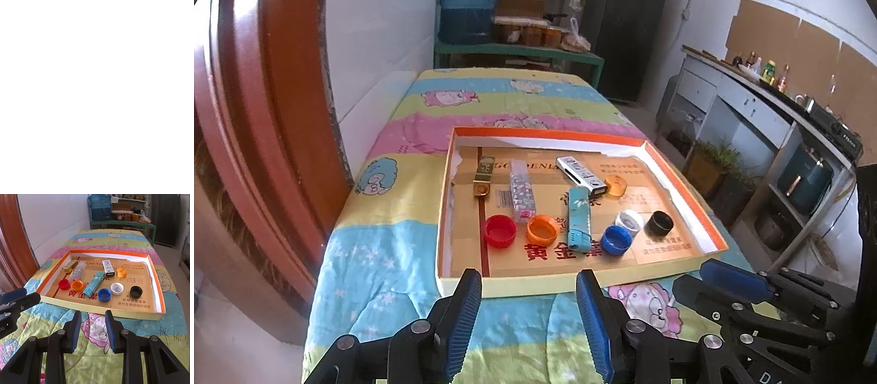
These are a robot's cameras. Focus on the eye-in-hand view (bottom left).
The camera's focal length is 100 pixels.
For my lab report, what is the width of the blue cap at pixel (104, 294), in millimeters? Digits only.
31
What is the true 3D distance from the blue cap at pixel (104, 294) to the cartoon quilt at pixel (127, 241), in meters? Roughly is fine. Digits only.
0.39
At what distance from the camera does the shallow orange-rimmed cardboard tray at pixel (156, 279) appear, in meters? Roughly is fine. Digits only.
0.22
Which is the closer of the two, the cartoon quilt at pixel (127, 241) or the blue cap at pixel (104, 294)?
blue cap
